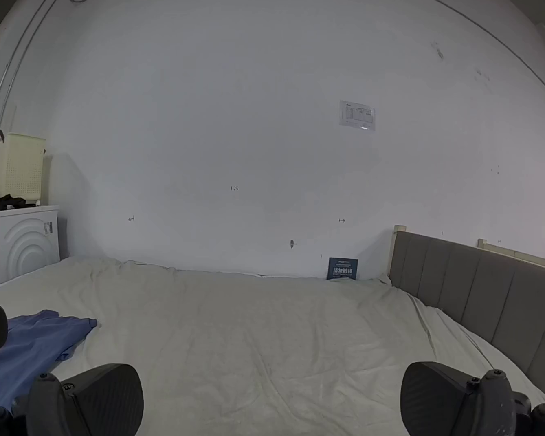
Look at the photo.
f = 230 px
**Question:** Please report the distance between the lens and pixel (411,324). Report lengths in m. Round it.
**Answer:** 0.63 meters.

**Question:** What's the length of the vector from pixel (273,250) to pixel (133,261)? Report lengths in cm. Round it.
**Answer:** 83 centimeters.

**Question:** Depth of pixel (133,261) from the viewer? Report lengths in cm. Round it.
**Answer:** 119 centimeters.

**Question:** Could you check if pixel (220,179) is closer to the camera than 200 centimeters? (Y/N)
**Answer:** Y.

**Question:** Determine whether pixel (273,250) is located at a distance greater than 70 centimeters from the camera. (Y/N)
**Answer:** Y.

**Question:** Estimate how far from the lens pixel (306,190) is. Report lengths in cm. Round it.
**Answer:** 126 centimeters.

